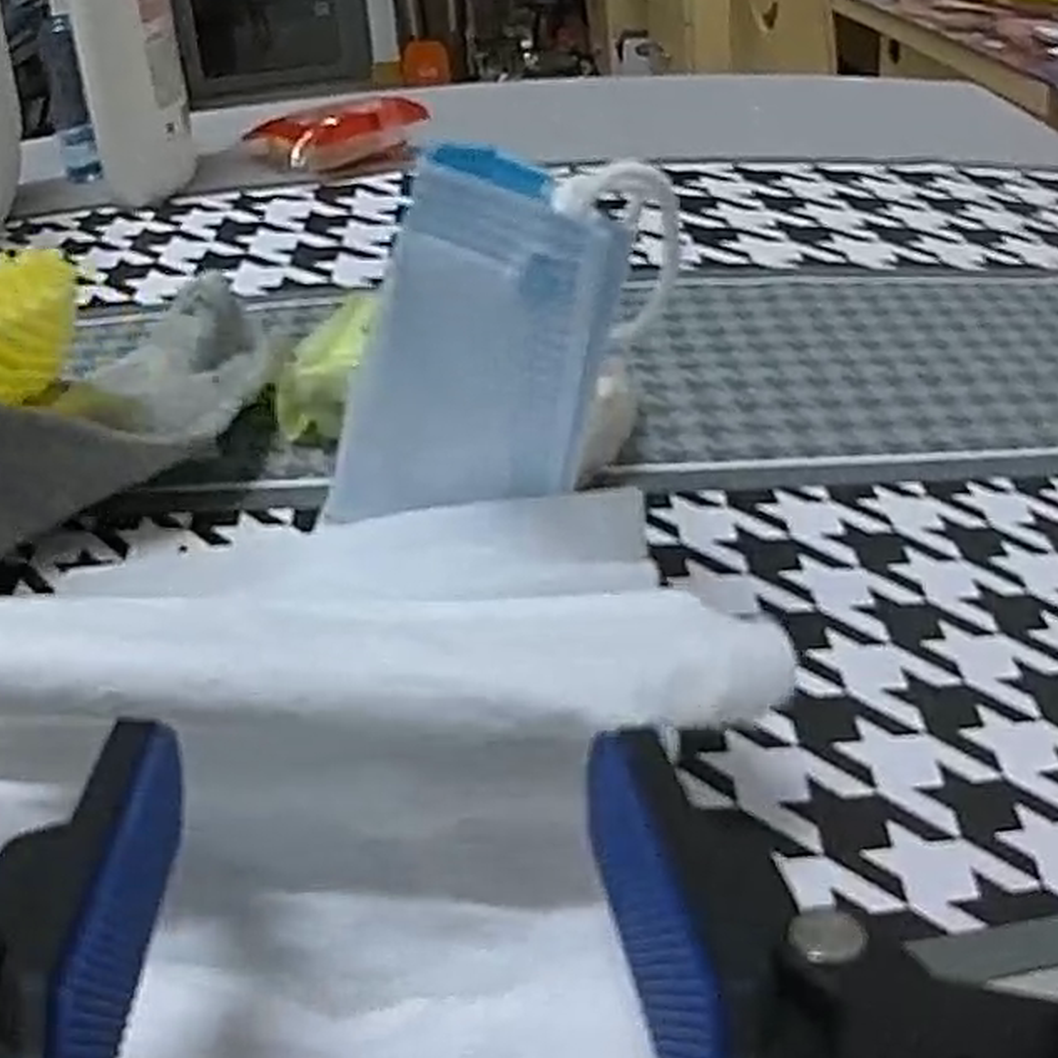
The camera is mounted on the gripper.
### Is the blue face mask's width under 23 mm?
No.

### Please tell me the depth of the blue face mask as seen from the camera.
158 mm.

